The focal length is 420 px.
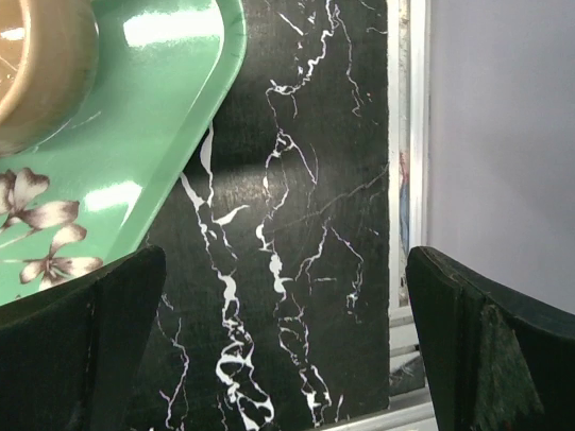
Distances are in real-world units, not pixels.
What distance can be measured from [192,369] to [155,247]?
18.1cm

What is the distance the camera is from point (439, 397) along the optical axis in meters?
0.115

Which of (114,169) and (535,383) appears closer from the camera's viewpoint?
(535,383)

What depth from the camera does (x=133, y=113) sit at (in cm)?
22.8

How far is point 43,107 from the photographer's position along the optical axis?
0.154 m

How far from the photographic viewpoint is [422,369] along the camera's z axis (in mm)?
359

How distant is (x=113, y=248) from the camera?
0.818ft

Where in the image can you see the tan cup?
[21,42]

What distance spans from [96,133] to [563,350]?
231 mm

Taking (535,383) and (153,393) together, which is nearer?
(535,383)

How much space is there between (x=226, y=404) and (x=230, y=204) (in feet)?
0.504

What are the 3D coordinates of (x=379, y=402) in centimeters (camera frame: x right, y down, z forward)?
(7.6, 15.4, 34.1)

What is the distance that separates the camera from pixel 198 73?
0.754 ft

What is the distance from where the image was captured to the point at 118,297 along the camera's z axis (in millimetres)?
112

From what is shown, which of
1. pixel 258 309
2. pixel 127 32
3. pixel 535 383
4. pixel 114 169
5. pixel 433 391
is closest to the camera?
pixel 535 383

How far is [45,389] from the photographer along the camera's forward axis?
0.080 m

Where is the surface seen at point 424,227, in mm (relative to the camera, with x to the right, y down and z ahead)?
(101, 9, 305)

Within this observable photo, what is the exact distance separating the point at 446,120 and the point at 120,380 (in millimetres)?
257
